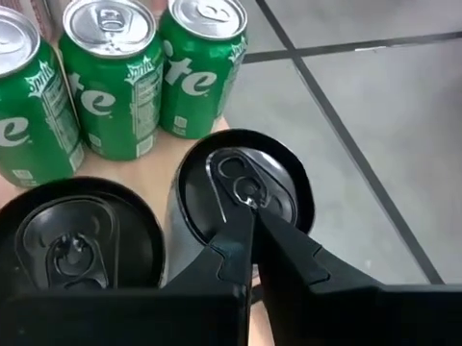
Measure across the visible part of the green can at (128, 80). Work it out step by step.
True span ≈ 5.6 cm
Opposite edges: (69, 80), (161, 80)
Apparent span = 161 - 69 = 92 px
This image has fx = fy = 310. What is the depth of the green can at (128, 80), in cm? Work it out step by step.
Depth = focal length × true span / apparent span = 310 × 5.6 / 92 = 18.9 cm
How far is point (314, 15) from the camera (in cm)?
211.5
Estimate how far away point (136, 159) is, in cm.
27.3
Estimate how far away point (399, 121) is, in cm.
183.0
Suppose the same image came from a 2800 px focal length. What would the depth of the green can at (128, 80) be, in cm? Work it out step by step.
Depth = focal length × true span / apparent span = 2800 × 5.6 / 92 = 170.4 cm
